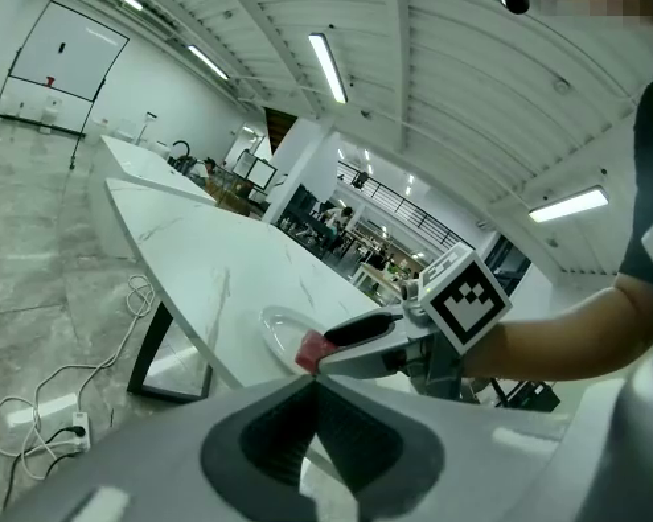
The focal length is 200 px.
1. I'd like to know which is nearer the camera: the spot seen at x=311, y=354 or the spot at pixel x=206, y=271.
the spot seen at x=311, y=354
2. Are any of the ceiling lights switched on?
Yes, several ceiling lights are glowing.
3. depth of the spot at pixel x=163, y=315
approximately 42.6 centimetres
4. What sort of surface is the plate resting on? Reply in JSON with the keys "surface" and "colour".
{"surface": "marble-patterned tabletop", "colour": "white"}
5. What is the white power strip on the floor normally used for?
Plugging in several electrical devices
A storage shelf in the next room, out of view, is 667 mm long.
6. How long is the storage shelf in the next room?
The storage shelf is 667 mm long.
